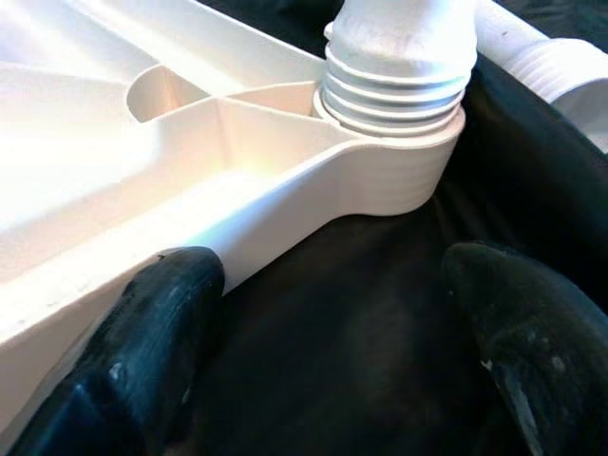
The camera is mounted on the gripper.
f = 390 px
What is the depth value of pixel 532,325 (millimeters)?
66

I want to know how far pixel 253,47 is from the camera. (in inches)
6.5

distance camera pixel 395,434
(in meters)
0.086

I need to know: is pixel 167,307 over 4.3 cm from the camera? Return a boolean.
True

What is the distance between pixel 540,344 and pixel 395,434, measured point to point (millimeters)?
40

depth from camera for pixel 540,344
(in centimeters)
6.4

